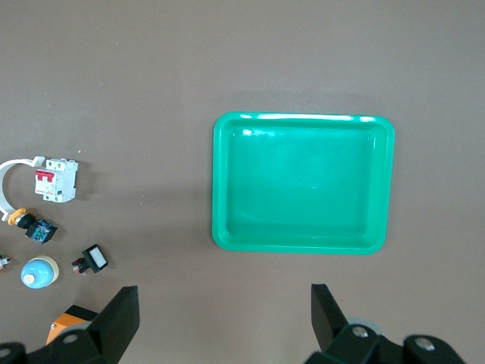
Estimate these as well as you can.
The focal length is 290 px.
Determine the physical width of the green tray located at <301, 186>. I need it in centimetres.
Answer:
about 33.5 cm
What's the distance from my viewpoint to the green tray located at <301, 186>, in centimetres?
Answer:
about 57.6 cm
